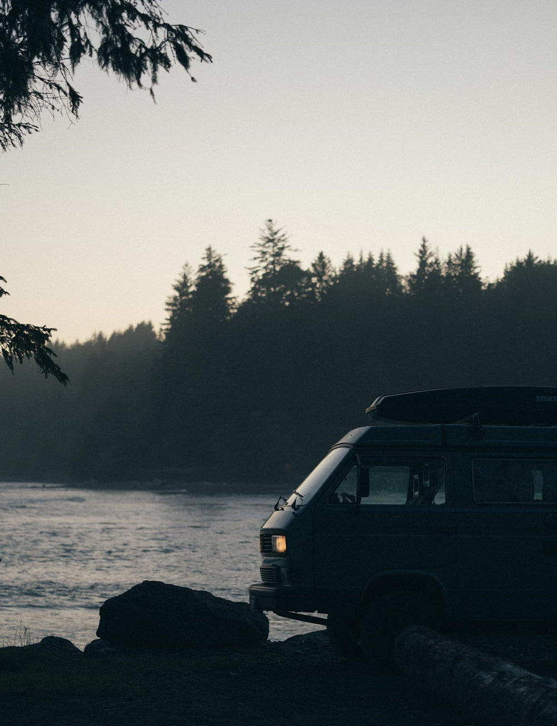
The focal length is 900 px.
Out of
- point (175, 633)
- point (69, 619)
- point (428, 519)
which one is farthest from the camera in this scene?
point (69, 619)

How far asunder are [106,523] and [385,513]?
4364cm

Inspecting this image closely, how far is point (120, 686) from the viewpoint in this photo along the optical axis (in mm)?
9258

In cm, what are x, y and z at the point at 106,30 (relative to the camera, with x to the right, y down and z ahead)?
(-195, -376, 1023)

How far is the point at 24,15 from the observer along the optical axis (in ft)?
32.5

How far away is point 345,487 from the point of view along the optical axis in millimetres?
9867

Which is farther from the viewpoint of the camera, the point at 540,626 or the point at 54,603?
the point at 54,603

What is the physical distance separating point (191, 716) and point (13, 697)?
1.97 meters

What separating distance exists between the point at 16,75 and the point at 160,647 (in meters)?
7.21

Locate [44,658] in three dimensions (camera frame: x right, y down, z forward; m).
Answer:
(-2.85, 3.61, 11.01)

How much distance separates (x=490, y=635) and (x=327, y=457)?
408 cm

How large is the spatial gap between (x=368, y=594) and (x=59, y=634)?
35.0 ft

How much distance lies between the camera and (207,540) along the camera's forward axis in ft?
132

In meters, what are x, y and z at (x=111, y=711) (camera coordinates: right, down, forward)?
(-1.51, 3.14, 8.13)

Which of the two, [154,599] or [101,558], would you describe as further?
[101,558]

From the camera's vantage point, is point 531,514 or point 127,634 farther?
point 127,634

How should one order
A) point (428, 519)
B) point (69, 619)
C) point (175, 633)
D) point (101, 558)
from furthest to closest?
point (101, 558) > point (69, 619) > point (175, 633) > point (428, 519)

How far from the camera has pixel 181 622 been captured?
38.8ft

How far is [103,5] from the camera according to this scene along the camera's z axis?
10.1 meters

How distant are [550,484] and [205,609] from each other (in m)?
4.89

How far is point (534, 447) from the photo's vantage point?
1005cm

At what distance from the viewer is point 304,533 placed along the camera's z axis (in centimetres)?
969

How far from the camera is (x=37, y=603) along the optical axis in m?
23.0
